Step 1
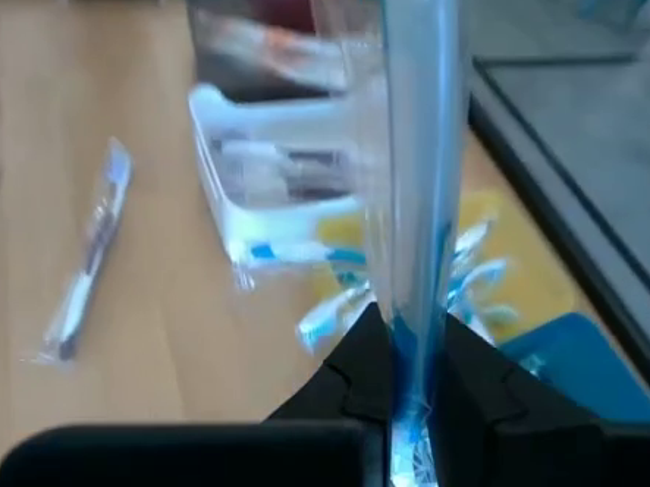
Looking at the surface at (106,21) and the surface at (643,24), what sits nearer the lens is the surface at (106,21).
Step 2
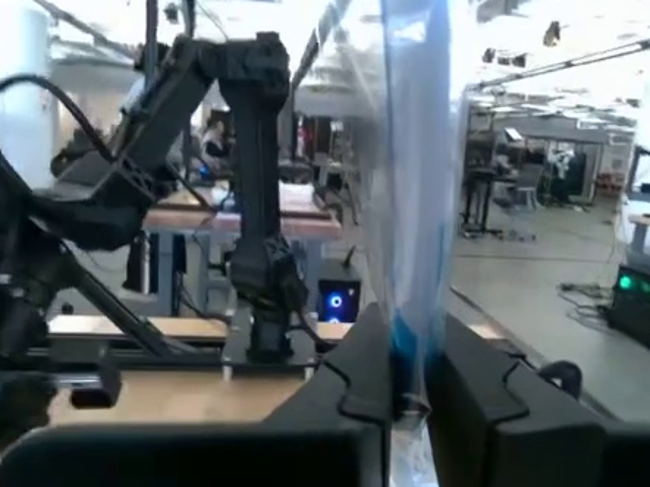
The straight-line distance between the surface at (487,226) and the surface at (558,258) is 0.87 m.
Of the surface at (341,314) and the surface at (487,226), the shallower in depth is the surface at (341,314).
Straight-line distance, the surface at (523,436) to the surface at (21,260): 0.38 m.
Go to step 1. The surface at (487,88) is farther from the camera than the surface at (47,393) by 1.89 m.
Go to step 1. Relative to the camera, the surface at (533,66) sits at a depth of 2.42 m.
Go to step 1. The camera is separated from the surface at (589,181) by 1.99 m.
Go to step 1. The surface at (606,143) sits 2.18 m from the camera.
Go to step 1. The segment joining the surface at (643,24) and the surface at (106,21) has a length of 3.70 m.
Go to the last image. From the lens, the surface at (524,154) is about 5.16 m away.
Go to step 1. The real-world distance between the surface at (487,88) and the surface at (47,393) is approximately 2.28 m.
